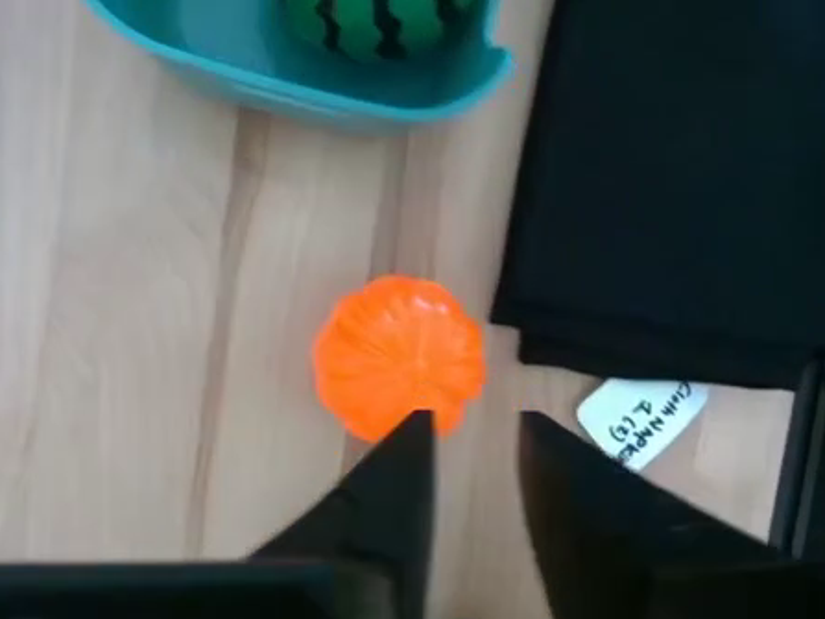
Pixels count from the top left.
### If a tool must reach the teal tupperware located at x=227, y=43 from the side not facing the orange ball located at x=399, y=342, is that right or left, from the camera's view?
left

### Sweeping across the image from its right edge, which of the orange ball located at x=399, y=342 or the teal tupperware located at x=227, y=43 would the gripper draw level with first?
the orange ball

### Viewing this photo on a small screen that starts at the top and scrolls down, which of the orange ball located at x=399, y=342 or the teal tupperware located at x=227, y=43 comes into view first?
the teal tupperware

